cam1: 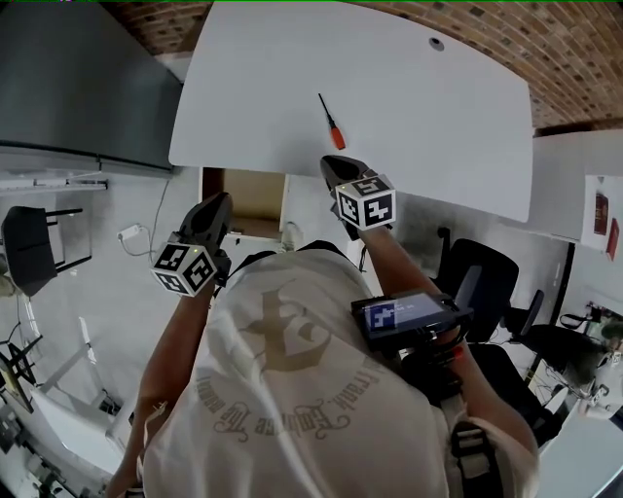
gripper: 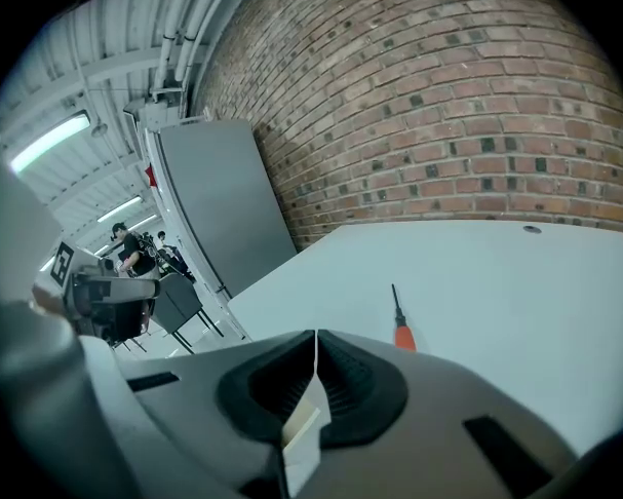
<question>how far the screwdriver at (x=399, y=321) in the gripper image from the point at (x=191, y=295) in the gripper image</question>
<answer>Close to 148.3 centimeters.</answer>
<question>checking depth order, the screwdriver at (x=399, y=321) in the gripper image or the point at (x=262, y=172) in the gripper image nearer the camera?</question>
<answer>The closer one is the screwdriver at (x=399, y=321) in the gripper image.</answer>
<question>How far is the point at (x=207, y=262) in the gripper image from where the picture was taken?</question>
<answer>It's 65.2 centimeters away.</answer>
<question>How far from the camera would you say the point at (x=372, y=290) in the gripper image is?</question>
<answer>It's 28.4 centimeters away.</answer>
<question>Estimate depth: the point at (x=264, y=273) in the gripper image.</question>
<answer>About 86.9 centimeters.</answer>
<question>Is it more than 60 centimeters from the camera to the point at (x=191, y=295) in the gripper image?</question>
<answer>yes</answer>
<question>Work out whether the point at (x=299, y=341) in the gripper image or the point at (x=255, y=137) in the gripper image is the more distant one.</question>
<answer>The point at (x=255, y=137) in the gripper image lies farther out.</answer>
